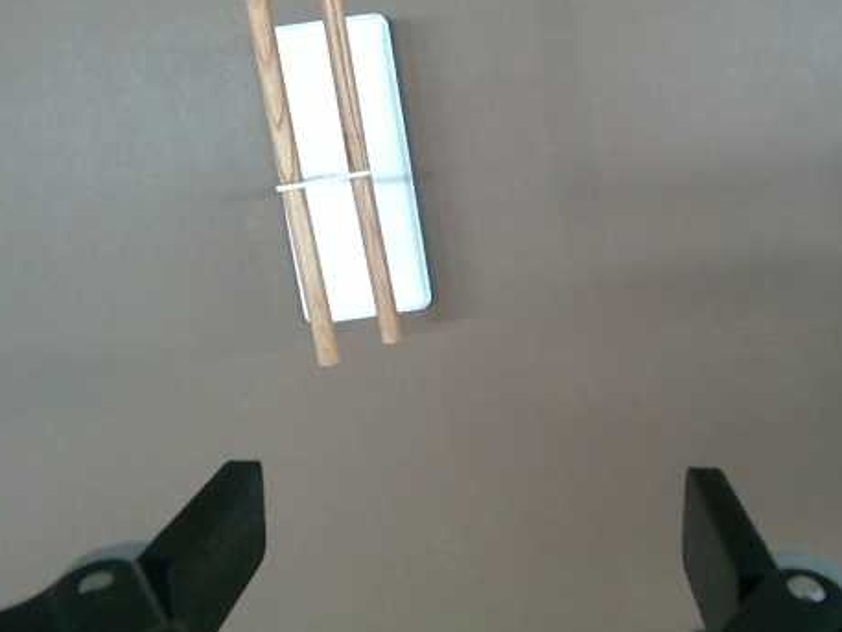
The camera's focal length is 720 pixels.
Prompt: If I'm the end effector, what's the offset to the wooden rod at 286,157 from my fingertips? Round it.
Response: 14 centimeters left, then 9 centimeters up, then 30 centimeters forward

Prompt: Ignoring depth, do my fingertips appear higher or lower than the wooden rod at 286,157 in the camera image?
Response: lower

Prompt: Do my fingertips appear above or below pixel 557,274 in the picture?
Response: below

